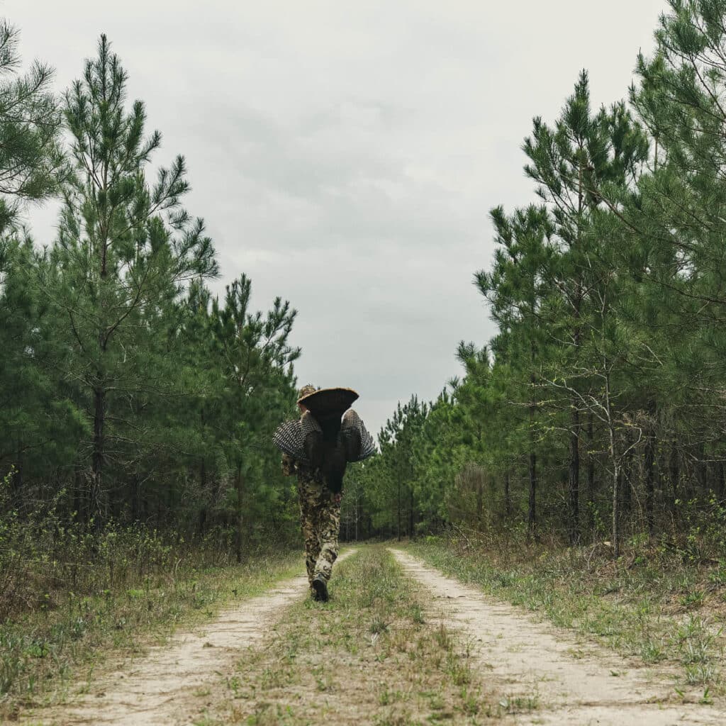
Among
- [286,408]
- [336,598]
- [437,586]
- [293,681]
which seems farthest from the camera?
[286,408]

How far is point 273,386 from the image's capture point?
72.4 ft

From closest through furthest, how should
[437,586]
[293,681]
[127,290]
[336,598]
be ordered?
[293,681] → [336,598] → [437,586] → [127,290]

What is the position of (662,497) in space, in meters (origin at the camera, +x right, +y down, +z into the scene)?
(4.80, 2.15, 11.28)

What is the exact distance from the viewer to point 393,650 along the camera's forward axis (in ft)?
15.9

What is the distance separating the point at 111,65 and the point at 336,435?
873 cm

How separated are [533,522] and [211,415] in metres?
8.33

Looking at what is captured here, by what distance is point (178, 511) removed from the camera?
71.1ft

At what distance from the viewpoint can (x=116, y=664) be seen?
187 inches

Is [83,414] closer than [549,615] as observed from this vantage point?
No

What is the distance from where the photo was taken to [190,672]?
439 centimetres

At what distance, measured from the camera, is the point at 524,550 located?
1371 centimetres

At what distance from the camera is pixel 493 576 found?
11453mm

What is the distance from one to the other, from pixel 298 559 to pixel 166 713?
59.5 ft

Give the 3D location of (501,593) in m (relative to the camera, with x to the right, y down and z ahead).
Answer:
(1.82, 3.03, 9.23)

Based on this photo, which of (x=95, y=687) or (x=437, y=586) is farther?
(x=437, y=586)

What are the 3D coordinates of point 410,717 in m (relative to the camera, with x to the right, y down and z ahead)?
(0.22, 1.63, 3.24)

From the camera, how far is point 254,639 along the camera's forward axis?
560cm

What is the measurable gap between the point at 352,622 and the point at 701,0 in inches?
291

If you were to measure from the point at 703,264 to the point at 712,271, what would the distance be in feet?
0.59

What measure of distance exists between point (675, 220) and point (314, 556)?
5.84 m

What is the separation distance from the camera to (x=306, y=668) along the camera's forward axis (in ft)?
14.4
